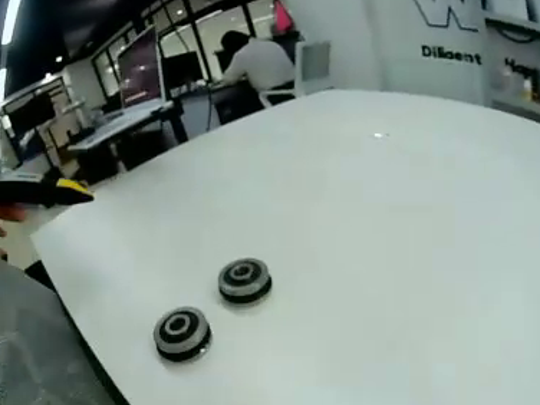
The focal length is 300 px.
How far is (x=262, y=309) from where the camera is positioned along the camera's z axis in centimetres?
21.4

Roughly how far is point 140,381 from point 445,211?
1.065 feet

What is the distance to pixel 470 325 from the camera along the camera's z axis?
16.9 centimetres

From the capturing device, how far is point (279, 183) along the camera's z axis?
15.31 inches

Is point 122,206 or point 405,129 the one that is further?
point 405,129

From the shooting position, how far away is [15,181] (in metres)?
0.222

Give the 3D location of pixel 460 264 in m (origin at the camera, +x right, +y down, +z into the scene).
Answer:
(0.165, 0.043, 0.220)

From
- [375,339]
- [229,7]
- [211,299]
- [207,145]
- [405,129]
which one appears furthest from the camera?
[229,7]

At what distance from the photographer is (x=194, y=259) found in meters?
0.280

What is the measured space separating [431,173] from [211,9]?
13.983 ft

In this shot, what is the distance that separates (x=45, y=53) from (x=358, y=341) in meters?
5.131

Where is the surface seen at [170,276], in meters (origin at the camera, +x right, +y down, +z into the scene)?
(-0.092, 0.067, 0.263)

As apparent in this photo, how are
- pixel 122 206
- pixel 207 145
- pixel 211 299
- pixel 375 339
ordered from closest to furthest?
1. pixel 375 339
2. pixel 211 299
3. pixel 122 206
4. pixel 207 145

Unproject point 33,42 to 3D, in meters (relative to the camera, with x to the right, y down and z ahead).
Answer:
(-3.042, -2.486, 2.838)

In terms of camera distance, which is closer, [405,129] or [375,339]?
[375,339]

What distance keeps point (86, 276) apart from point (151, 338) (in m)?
0.143

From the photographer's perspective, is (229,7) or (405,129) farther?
(229,7)

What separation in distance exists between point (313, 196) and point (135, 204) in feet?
0.852

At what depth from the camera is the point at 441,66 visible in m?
1.502

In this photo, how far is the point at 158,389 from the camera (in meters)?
0.162

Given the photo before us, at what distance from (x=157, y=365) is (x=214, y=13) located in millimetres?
4433

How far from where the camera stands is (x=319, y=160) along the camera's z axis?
435 millimetres

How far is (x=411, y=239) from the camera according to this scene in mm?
257
